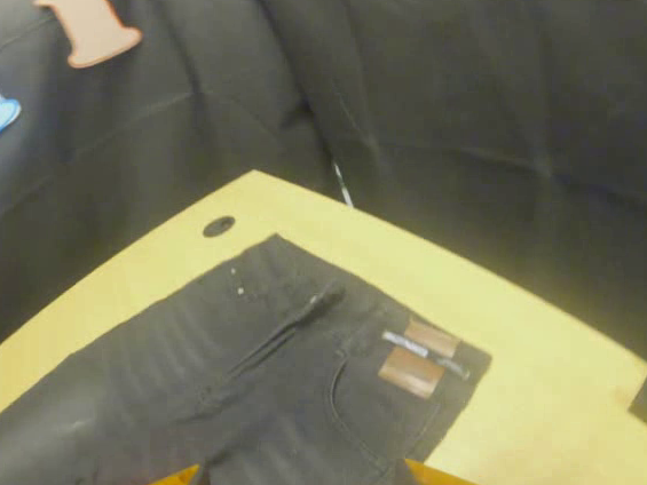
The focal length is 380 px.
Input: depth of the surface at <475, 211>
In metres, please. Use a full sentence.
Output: From the viewpoint of this photo, the surface at <475, 211> is 0.589 m away.
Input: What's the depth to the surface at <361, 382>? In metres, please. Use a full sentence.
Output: In this image, the depth of the surface at <361, 382> is roughly 0.223 m.
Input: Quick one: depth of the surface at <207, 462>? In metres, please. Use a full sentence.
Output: The surface at <207, 462> sits 0.191 m from the camera.
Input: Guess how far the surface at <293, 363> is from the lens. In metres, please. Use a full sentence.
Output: The range from the camera to the surface at <293, 363> is 0.253 m.
